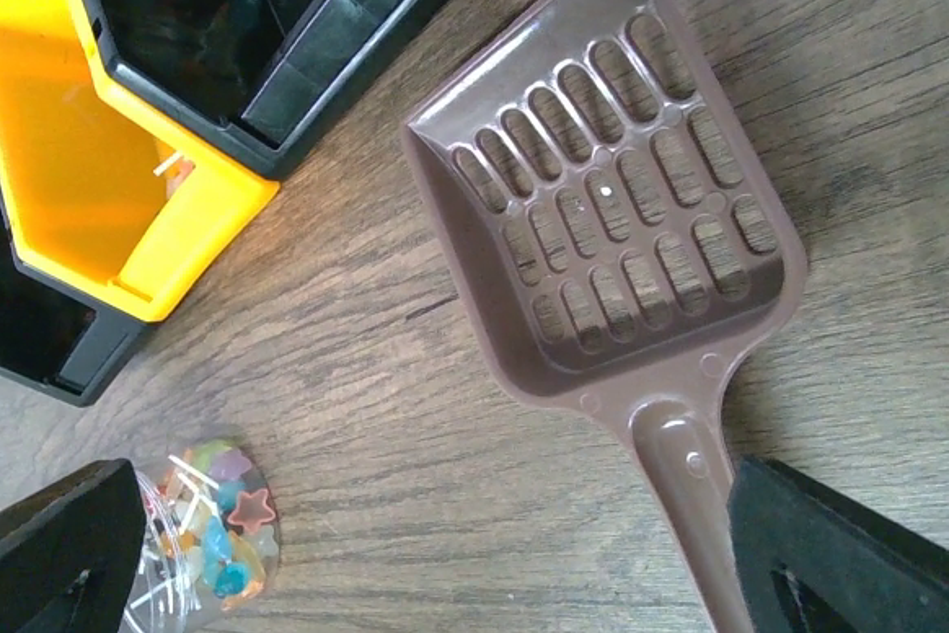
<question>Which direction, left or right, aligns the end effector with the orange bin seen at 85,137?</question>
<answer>left</answer>
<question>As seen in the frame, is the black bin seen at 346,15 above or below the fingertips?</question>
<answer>above</answer>
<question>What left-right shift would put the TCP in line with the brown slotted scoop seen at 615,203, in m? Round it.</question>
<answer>right 0.05 m</answer>
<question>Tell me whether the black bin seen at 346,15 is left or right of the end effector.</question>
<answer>left</answer>
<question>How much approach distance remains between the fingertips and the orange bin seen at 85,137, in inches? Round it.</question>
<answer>10 in</answer>
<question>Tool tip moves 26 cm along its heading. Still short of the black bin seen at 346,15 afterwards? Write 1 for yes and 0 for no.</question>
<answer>0</answer>
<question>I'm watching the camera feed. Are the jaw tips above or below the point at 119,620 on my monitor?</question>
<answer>above</answer>
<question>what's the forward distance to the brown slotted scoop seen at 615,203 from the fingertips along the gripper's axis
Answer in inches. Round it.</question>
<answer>4 in</answer>
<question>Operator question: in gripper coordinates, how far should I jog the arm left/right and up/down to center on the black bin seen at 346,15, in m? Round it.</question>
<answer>left 0.03 m; up 0.06 m</answer>
